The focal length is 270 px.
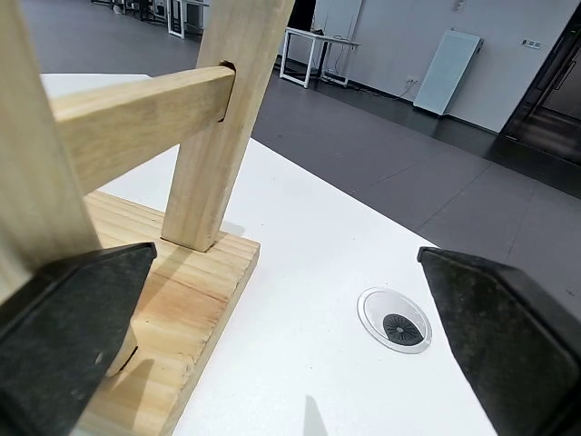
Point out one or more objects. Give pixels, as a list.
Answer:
- round cable port (393, 321)

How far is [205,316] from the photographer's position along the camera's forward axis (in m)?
0.16

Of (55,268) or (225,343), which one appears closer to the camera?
(55,268)

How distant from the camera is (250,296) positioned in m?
0.20

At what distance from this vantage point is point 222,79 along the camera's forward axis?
132 mm

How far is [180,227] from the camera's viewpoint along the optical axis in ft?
0.64

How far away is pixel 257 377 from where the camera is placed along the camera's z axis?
0.16 m

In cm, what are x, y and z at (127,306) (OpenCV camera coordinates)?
(-4.8, 2.1, 8.1)

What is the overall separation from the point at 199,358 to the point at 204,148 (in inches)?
4.57

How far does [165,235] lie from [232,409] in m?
0.12

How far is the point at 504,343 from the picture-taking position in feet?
0.20

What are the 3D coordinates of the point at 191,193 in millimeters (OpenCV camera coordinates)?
(-64, -26, 180)

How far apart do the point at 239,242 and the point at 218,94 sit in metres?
0.11

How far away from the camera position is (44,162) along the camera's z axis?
60mm

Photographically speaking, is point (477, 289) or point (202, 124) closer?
point (477, 289)

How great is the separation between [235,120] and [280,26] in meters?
0.05

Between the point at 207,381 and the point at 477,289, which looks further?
the point at 207,381

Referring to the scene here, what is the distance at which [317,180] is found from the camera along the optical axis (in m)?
0.38
